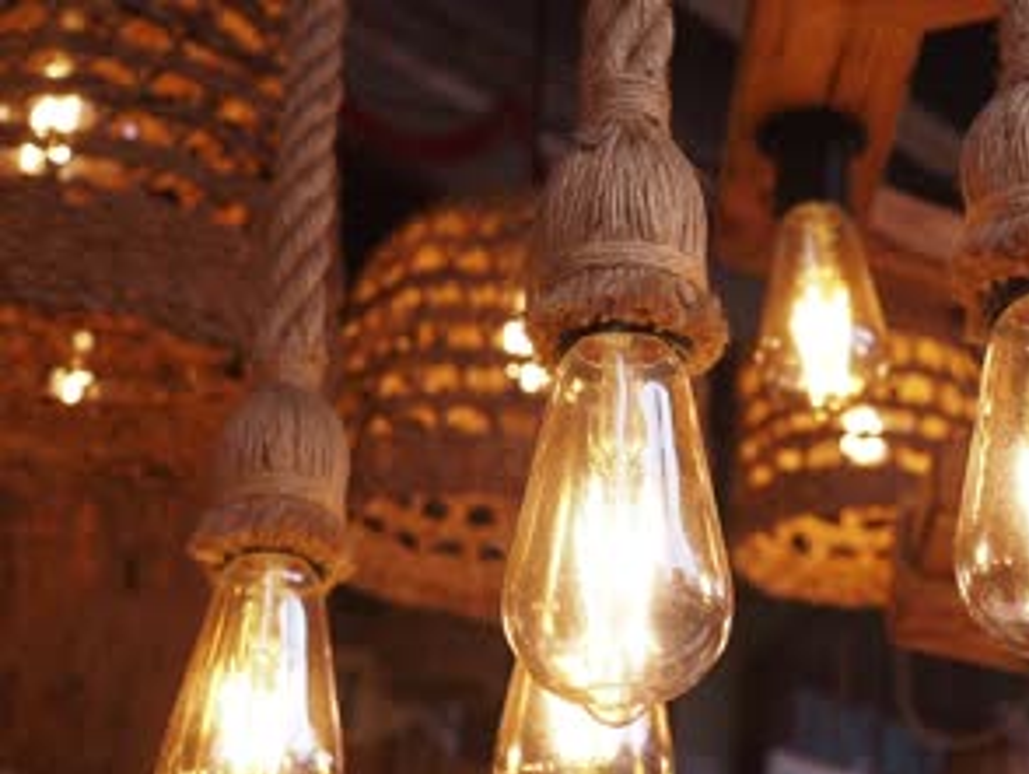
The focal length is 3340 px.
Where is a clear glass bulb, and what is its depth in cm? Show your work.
Location: (617, 534)
Endpoints: (614, 723), (621, 334)
Apparent size = √((621 − 614)² + (723 − 334)²) = 389 px
Physical size ≈ 12.1 cm
Distance from the camera = focal length × physical size / apparent size = 3340 × 12.1 / 389 = 103.9 cm
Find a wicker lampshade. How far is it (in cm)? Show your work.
Location: (442, 404)
Endpoints: (428, 607), (453, 204)
Apparent size = √((453 − 428)² + (607 − 204)²) = 404 px
Physical size ≈ 20.7 cm
Distance from the camera = focal length × physical size / apparent size = 3340 × 20.7 / 404 = 171.1 cm
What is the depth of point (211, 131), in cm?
157.1
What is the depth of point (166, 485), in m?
1.641
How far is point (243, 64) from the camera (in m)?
1.623
